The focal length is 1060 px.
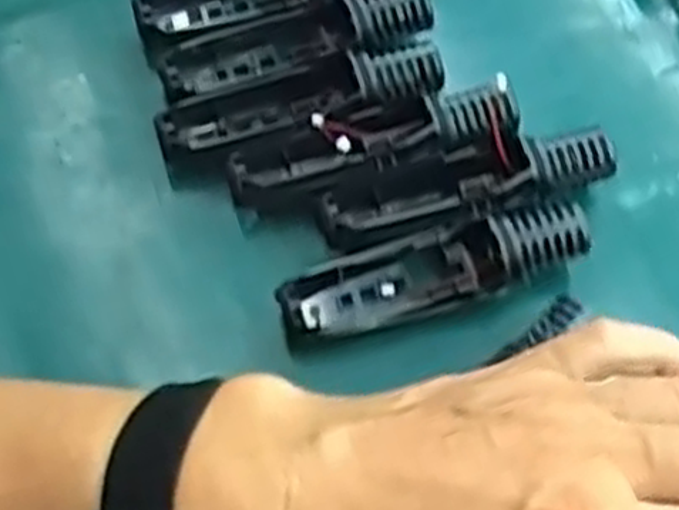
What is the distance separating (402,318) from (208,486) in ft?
0.454

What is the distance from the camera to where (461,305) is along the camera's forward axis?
1.339 ft

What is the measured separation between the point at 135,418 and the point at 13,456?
3.6cm

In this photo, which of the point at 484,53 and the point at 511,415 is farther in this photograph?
the point at 484,53

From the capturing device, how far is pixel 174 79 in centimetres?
45.4

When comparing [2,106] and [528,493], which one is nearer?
[528,493]

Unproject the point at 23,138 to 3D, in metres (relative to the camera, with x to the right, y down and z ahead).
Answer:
(-0.133, -0.049, 0.444)

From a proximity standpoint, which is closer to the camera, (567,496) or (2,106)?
(567,496)

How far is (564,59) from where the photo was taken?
485 millimetres

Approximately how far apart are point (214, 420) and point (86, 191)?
0.530ft

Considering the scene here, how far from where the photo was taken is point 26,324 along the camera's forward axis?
0.425m

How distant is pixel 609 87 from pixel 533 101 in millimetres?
36

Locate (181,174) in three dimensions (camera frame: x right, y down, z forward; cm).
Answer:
(-6.6, -3.4, 44.5)

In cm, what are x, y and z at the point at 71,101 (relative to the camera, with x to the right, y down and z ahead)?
(-11.5, -6.6, 45.4)

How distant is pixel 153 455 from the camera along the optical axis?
0.304 meters

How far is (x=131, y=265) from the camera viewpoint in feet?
1.429

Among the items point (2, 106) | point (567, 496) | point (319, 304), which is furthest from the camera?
point (2, 106)

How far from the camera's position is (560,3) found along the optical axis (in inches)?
19.47

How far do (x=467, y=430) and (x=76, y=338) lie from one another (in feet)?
0.631

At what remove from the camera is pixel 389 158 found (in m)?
0.430

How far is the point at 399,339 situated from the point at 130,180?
0.427 feet

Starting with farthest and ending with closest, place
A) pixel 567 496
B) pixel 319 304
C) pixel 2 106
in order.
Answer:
pixel 2 106, pixel 319 304, pixel 567 496

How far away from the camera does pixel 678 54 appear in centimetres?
49.6
